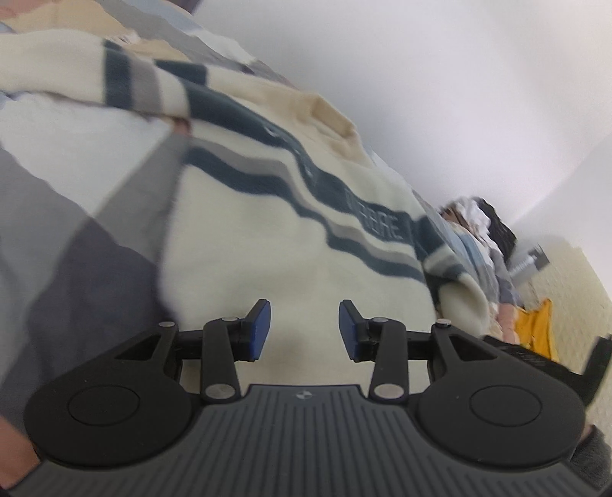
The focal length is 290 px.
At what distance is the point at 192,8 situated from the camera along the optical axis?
3.188ft

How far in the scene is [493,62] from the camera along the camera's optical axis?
1.01m

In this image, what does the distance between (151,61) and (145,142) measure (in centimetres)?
22.9

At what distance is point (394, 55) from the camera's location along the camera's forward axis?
110.1cm

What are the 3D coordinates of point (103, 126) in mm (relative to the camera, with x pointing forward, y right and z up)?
(241, -224, 126)

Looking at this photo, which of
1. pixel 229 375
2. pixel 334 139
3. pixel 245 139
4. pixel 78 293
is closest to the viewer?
pixel 229 375

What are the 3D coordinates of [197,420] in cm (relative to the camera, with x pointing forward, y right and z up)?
(4.9, -2.3, -3.8)

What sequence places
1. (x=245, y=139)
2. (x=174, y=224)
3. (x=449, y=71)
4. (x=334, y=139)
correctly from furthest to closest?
(x=449, y=71)
(x=334, y=139)
(x=245, y=139)
(x=174, y=224)

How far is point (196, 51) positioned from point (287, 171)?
1.437 feet

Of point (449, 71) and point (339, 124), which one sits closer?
point (339, 124)

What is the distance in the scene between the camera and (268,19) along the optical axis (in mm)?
1030

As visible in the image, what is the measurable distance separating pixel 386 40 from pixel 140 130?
4.117ft

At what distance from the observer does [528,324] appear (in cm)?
91.3

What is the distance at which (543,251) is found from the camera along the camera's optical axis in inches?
51.13

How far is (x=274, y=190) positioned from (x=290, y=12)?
1200mm

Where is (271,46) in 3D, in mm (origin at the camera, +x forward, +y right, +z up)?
(1123, -159, 917)

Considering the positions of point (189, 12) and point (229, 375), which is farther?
point (189, 12)

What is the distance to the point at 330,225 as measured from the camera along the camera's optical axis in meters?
0.39

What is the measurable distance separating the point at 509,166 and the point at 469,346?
1809 mm

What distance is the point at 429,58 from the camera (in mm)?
1081

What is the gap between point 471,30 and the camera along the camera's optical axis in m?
0.93

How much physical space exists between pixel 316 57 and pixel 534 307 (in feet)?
5.35

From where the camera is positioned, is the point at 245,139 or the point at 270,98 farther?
the point at 270,98
